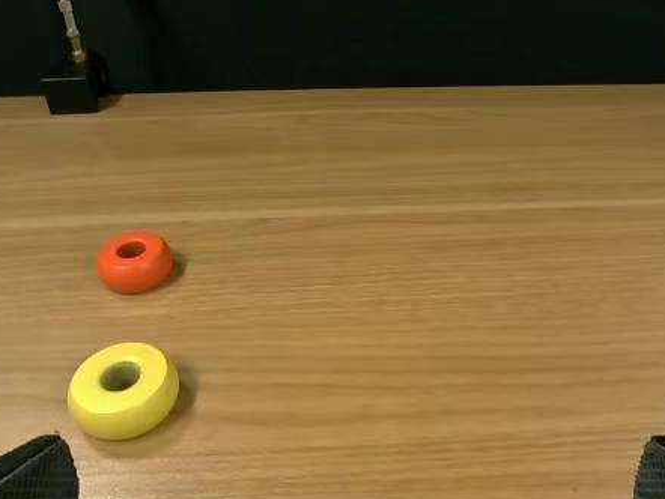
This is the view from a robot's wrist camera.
**Question:** Give the depth of the spot at (x=464, y=253) relative to the camera.
**Answer:** 37.3 centimeters.

**Question:** Now determine: the spot at (x=301, y=172) or the spot at (x=160, y=409), which is farther from the camera?
**Answer:** The spot at (x=301, y=172).

**Question:** distance from camera to the spot at (x=399, y=465)?
**Answer:** 25.3 centimeters.

**Question:** How far from the spot at (x=301, y=172) is the spot at (x=464, y=253)?
**Answer:** 15.4 centimeters.

